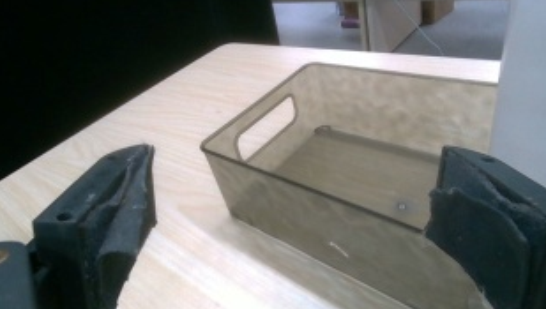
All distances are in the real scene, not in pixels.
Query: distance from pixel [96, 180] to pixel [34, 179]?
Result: 47.9 cm
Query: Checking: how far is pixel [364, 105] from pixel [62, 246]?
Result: 33.6 cm
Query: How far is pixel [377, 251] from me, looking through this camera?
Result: 22.5 cm
